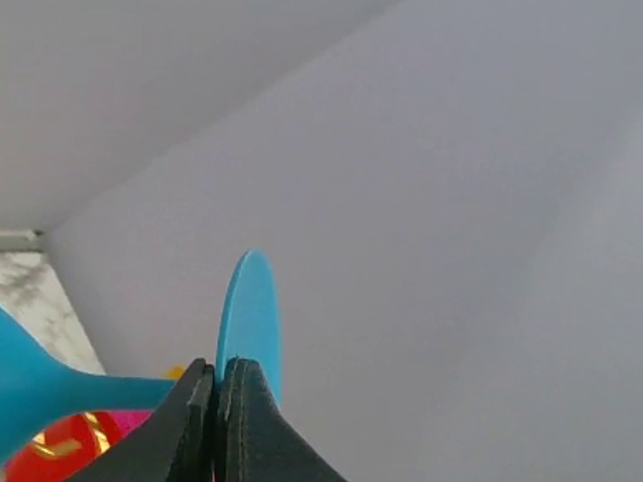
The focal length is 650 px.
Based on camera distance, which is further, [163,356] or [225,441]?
[163,356]

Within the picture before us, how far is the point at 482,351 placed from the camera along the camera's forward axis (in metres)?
0.865

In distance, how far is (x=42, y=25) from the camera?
0.532m

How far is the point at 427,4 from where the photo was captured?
0.891m

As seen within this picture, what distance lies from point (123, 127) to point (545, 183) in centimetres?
53.2

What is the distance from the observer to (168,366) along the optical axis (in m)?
0.948

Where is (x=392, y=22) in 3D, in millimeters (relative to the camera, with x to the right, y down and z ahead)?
(92, -288, 899)

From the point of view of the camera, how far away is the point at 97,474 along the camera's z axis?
79 mm

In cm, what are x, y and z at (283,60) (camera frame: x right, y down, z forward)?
(-5.2, -23.7, 87.8)

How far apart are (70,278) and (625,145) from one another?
0.790m

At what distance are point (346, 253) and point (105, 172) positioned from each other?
1.164 ft

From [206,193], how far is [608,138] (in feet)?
1.735

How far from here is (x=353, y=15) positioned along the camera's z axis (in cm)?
86.1

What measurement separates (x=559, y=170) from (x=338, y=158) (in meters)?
0.280

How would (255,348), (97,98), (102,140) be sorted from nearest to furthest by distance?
(255,348) < (97,98) < (102,140)

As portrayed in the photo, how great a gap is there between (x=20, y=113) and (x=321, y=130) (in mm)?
410

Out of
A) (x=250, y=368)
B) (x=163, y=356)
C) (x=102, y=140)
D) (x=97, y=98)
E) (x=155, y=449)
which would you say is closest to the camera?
(x=155, y=449)

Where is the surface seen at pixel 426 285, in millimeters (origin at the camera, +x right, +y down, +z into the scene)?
(137, 60, 882)

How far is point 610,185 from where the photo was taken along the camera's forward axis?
33.14 inches

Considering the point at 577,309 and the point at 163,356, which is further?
the point at 163,356

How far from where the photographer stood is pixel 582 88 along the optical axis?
2.796ft

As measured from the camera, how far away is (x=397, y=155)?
2.933 ft

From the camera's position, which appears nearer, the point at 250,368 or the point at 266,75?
the point at 250,368
